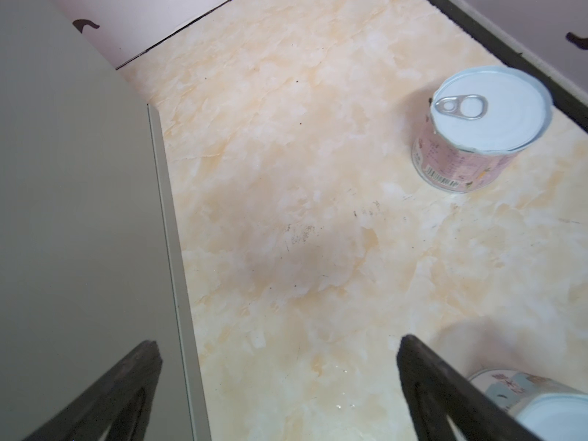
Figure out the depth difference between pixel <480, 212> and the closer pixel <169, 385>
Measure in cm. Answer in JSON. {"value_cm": 3.2}
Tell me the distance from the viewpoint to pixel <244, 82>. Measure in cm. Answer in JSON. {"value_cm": 33.4}
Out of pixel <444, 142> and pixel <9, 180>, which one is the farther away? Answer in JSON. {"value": "pixel <444, 142>"}
